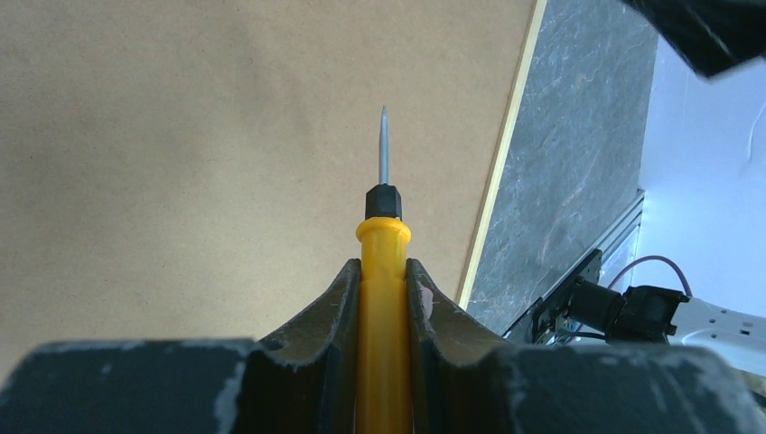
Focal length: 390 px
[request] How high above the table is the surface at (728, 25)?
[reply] 15.8 cm
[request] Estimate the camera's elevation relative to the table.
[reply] 20.4 cm
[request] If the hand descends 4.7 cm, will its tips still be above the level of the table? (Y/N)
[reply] Y
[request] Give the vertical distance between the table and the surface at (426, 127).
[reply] 0.0 cm
